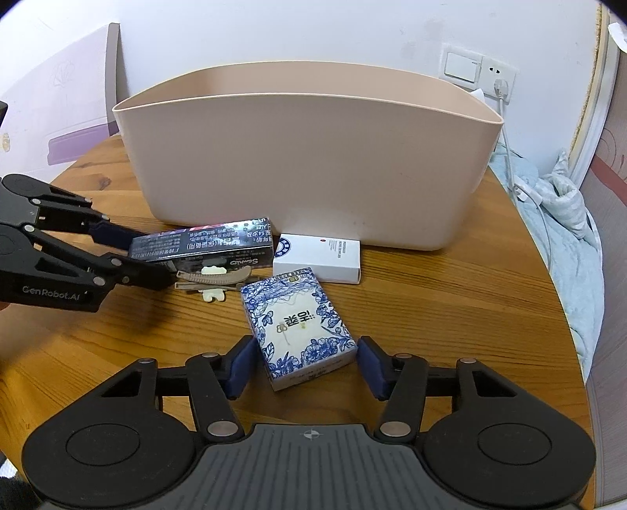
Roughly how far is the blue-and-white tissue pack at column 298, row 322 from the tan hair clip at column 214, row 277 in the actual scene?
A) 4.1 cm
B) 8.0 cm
B
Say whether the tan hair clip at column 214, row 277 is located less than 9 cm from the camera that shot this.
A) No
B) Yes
A
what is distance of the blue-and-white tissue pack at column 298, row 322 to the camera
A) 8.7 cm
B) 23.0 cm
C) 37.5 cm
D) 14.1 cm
D
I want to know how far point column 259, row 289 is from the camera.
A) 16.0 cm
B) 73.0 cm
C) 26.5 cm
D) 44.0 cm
A
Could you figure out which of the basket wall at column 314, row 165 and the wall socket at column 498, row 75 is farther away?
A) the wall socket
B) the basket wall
A
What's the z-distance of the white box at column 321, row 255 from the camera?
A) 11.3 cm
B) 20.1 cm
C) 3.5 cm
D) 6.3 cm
B
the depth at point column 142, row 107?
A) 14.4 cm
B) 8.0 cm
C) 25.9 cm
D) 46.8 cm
A
